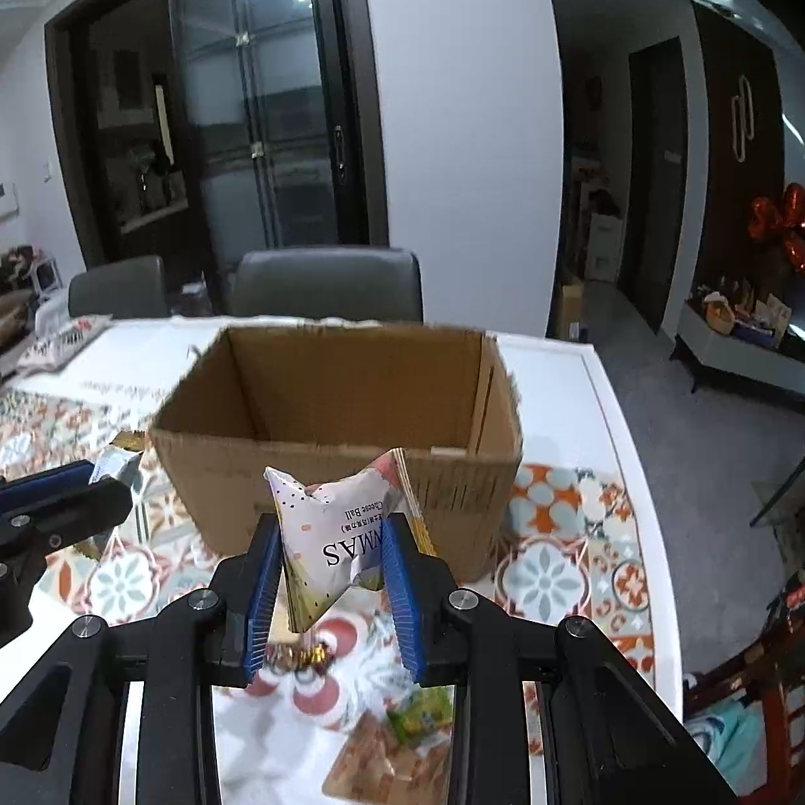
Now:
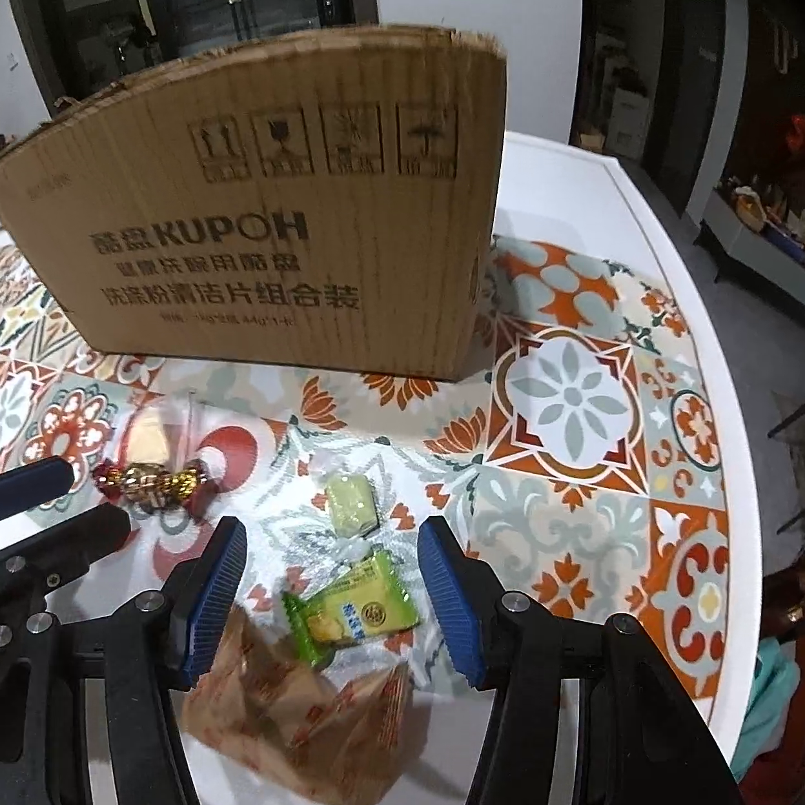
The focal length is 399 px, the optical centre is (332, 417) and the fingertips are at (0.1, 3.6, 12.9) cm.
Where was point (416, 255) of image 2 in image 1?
[460, 539]
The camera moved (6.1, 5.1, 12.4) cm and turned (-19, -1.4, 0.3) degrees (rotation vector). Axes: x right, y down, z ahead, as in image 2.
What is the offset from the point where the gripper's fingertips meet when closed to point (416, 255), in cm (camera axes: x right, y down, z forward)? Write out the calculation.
Match in image 1: (460, 539)
Lens distortion: too large to triangulate
Estimated depth ≈ 12.6 cm
Right of the camera ≈ 2.8 cm
Down from the camera ≈ -5.5 cm
Offset = (right, down, depth) − fingertips = (2.8, -5.5, 12.6) − (0.1, 3.6, 12.9) = (2.7, -9.1, -0.3) cm
Between the fingers? no
